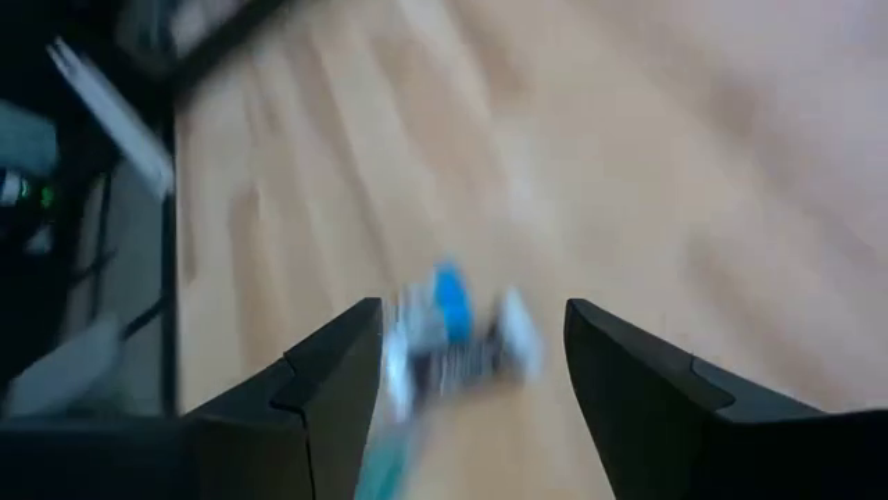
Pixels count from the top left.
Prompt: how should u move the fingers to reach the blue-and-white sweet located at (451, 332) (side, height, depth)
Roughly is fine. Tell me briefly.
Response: Move 1 cm left, 6 cm down and 10 cm forward.

